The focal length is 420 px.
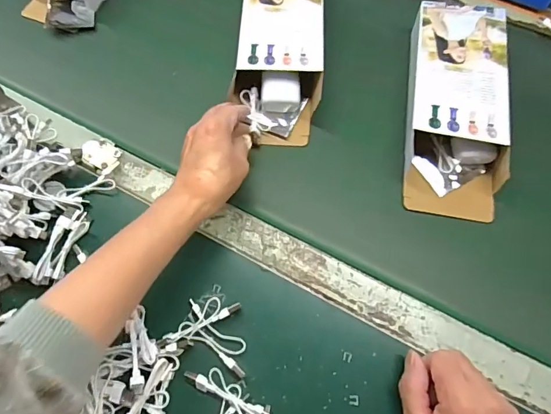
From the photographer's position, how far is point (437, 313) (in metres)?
0.402

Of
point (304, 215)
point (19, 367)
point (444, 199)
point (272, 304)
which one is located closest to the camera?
point (19, 367)

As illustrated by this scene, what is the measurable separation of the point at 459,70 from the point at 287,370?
360mm

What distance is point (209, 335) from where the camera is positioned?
0.386 m

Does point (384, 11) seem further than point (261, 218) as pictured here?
Yes

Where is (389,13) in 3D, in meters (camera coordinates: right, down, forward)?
(0.153, -0.261, 0.555)

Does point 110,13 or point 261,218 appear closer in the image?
point 261,218

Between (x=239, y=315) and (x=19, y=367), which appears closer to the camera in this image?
(x=19, y=367)

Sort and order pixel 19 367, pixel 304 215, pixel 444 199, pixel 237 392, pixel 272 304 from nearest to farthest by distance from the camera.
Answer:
pixel 19 367 → pixel 237 392 → pixel 272 304 → pixel 444 199 → pixel 304 215

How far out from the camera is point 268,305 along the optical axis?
0.405 metres

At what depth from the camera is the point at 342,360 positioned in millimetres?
380

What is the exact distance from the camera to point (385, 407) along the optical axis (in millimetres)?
367

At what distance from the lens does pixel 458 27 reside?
0.480 m

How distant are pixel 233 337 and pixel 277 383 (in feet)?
0.183

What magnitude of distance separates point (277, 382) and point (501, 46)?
430 mm

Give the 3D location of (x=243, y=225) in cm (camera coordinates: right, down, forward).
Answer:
(-3.4, 2.0, 43.9)

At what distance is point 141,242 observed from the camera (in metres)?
0.324

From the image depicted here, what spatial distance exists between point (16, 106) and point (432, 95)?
477 millimetres

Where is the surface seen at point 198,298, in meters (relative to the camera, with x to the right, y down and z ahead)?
(-0.073, 0.087, 0.399)

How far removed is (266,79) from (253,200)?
142 mm

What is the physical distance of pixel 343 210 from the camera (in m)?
0.519

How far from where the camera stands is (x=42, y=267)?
396mm

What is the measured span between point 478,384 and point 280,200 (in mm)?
271
